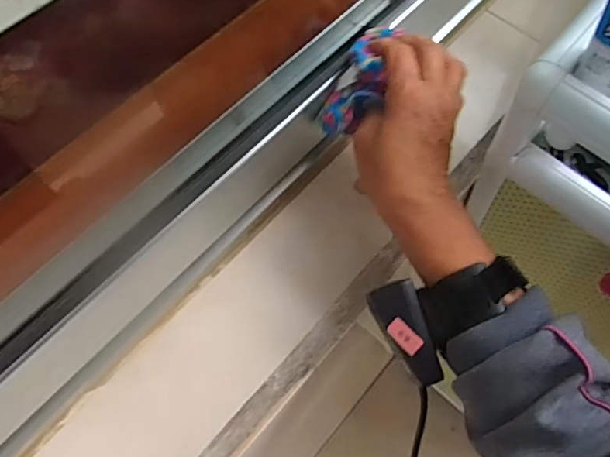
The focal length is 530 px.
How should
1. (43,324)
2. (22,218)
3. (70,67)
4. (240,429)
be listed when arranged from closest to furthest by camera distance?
(43,324) → (240,429) → (22,218) → (70,67)

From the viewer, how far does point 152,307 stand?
1.341ft

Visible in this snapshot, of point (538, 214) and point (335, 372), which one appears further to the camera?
point (335, 372)

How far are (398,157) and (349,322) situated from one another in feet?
0.458

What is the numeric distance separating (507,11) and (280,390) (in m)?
0.419

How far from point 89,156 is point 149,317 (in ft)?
0.509

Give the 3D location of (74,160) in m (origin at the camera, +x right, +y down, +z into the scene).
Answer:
(-0.190, -0.059, 0.467)

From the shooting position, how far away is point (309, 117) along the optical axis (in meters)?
0.412

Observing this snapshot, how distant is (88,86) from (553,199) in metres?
0.933

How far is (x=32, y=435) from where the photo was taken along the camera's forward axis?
383 millimetres

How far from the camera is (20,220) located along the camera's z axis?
0.447m

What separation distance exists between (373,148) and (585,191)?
0.156 meters

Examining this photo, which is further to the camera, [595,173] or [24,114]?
[24,114]

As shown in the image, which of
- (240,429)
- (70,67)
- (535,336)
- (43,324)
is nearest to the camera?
(535,336)

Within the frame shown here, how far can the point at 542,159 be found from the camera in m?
0.363

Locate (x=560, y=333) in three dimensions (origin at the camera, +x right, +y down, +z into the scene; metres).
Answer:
(0.146, 0.059, 0.288)

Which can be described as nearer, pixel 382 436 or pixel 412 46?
pixel 412 46

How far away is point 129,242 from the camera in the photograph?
0.360 m

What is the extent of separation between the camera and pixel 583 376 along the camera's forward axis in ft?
0.928

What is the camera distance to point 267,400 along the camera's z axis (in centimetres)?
38.9

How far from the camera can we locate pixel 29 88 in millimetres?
1014

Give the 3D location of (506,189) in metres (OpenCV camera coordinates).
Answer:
(0.163, -0.032, 0.404)

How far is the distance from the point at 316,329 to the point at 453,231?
0.435ft
